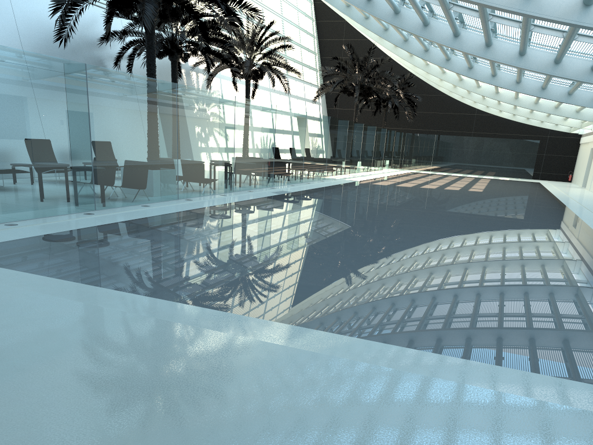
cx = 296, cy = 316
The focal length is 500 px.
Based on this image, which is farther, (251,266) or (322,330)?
(251,266)

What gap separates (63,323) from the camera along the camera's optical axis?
13.8 feet

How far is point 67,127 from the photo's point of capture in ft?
29.7

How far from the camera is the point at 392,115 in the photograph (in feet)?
128

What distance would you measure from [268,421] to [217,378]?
0.64 meters

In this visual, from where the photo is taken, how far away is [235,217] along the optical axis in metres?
10.7

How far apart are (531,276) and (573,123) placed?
27724mm

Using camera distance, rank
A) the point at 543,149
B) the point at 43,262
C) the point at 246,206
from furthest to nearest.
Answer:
the point at 543,149 > the point at 246,206 > the point at 43,262

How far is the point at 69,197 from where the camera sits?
938 cm

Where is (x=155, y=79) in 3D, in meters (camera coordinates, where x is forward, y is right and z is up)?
(10.99, -3.07, 5.15)

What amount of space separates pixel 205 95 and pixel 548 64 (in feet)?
31.0

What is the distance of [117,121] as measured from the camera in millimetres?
10170

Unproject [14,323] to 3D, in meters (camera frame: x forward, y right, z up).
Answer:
(4.14, -2.31, -0.06)

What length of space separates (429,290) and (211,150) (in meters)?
9.36

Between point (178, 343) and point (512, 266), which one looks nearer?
point (178, 343)

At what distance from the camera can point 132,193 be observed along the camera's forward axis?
10942mm

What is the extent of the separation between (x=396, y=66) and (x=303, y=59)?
723cm

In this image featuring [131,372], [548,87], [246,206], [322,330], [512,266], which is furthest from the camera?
[548,87]

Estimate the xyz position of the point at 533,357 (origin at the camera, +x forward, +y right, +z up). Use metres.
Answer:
(4.26, 2.00, -0.35)

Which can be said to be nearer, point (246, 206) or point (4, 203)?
point (4, 203)

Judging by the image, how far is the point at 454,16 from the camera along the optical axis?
13192 mm

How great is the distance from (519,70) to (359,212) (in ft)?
29.4

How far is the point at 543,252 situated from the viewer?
9029 millimetres
